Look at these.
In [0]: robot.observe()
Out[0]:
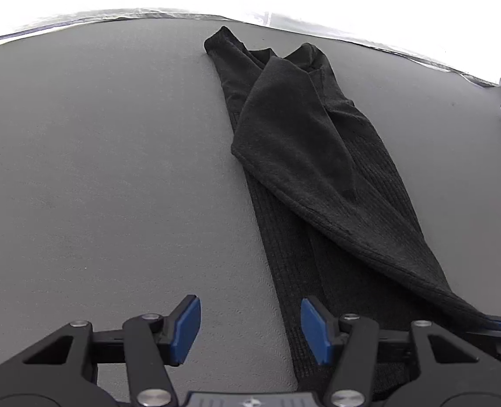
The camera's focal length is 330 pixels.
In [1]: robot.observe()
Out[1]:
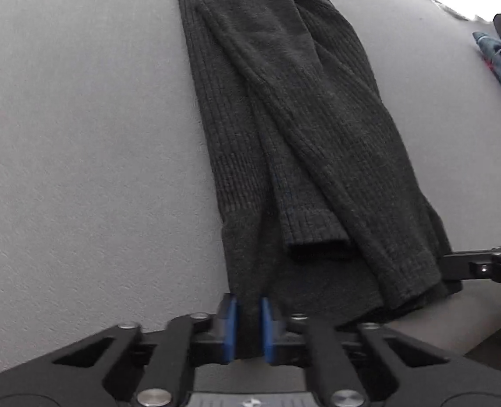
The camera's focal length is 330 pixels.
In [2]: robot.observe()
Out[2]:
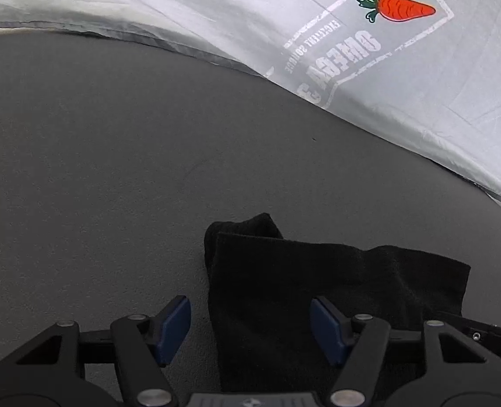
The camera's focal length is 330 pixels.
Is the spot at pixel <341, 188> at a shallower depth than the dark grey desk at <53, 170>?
No.
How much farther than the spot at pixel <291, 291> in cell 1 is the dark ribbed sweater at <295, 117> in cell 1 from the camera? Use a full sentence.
Relative to the camera, the dark ribbed sweater at <295, 117> in cell 1 is deeper than the spot at pixel <291, 291> in cell 1 by 0.038 m.
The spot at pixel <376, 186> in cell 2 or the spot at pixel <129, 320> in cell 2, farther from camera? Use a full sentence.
Of the spot at pixel <376, 186> in cell 2 and the spot at pixel <129, 320> in cell 2, the one with the larger depth is the spot at pixel <376, 186> in cell 2.
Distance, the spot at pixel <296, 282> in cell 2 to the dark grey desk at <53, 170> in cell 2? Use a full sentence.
The 3D distance between the spot at pixel <296, 282> in cell 2 and the dark grey desk at <53, 170> in cell 2 comes to 0.170 m.
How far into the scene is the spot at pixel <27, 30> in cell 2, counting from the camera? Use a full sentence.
The camera is separated from the spot at pixel <27, 30> in cell 2 by 0.262 m.
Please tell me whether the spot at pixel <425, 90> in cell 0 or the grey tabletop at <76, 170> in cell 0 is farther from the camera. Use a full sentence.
From the camera's viewpoint, the farther of the spot at pixel <425, 90> in cell 0 and the grey tabletop at <76, 170> in cell 0 is the spot at pixel <425, 90> in cell 0.
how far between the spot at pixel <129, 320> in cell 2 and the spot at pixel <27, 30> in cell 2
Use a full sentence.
The real-world distance between the spot at pixel <129, 320> in cell 2 and the spot at pixel <27, 30> in cell 2 is approximately 0.356 m.
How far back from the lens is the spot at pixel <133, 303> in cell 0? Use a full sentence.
Seen from the camera, the spot at pixel <133, 303> in cell 0 lies at a depth of 0.216 m.
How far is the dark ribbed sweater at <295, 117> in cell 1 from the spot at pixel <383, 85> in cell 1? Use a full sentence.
The real-world distance between the dark ribbed sweater at <295, 117> in cell 1 and the spot at pixel <383, 85> in cell 1 is approximately 0.186 m.
